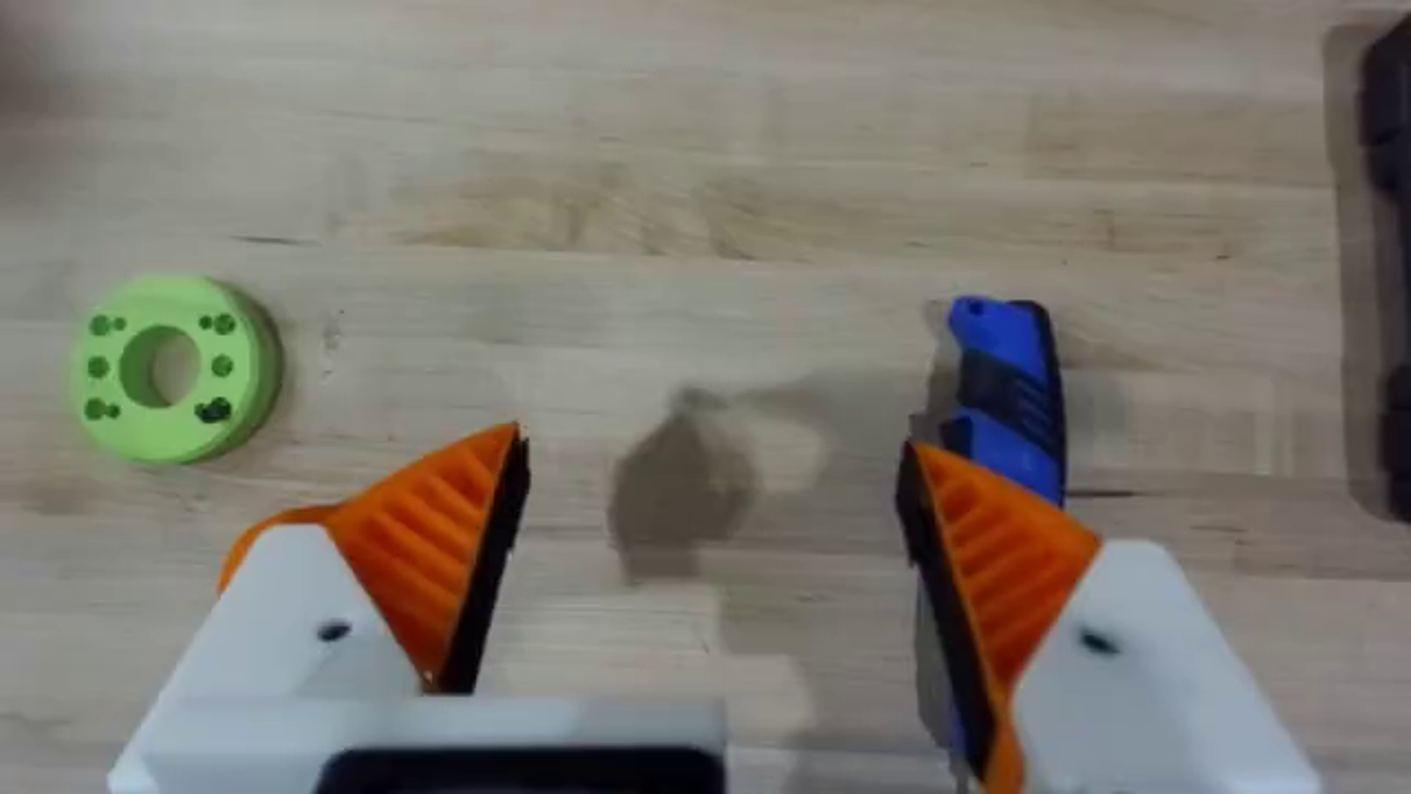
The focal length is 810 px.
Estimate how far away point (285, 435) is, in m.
0.39
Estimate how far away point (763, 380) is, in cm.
38.7
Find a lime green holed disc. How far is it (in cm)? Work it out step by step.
Position in the image: (170, 367)
Endpoints: (177, 276), (177, 462)
Apparent size = 462 - 276 = 186 px
Physical size ≈ 8.5 cm
Distance from the camera = focal length * physical size / apparent size = 810 * 8.5 / 186 = 37.0 cm
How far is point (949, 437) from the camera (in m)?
0.37
